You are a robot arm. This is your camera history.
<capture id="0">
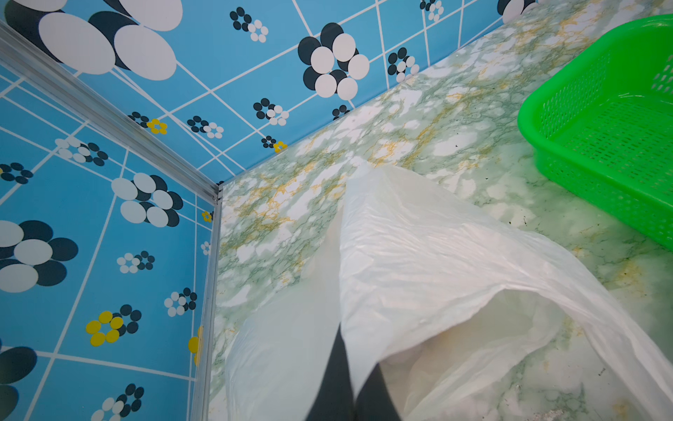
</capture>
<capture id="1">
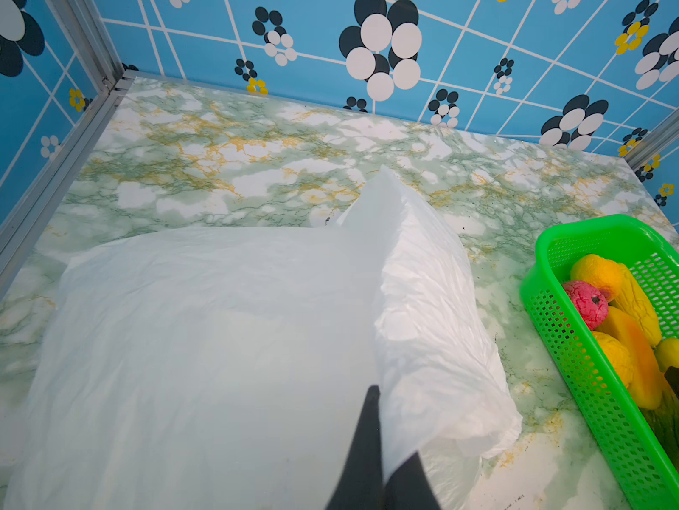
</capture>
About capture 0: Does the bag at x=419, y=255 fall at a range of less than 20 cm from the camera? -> Yes
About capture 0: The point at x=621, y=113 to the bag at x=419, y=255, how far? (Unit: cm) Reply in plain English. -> The vector from the point at x=621, y=113 to the bag at x=419, y=255 has a length of 48.1 cm.
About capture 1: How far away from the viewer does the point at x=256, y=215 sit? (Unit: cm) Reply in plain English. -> The point at x=256, y=215 has a depth from the camera of 41.5 cm.
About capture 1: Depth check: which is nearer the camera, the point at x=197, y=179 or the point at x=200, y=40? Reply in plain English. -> Comparing the point at x=197, y=179 with the point at x=200, y=40, the nearer to the camera is the point at x=197, y=179.
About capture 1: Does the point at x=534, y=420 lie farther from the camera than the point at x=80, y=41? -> No
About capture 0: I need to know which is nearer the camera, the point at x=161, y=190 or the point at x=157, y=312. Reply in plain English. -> Between the point at x=161, y=190 and the point at x=157, y=312, the one that comes first in depth is the point at x=157, y=312.
